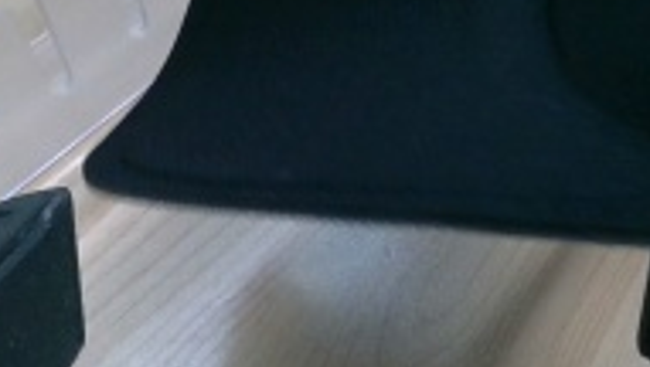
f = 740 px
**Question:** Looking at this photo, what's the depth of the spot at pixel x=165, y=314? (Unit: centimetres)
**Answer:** 22.7cm

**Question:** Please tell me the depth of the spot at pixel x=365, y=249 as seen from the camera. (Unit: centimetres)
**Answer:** 24.4cm

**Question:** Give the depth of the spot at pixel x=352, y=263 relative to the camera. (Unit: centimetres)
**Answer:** 24.1cm

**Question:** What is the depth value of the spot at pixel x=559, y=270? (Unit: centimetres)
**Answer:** 23.9cm

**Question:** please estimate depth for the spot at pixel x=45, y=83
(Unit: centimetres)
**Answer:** 24.8cm

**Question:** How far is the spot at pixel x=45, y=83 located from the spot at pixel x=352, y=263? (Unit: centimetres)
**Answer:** 12.1cm

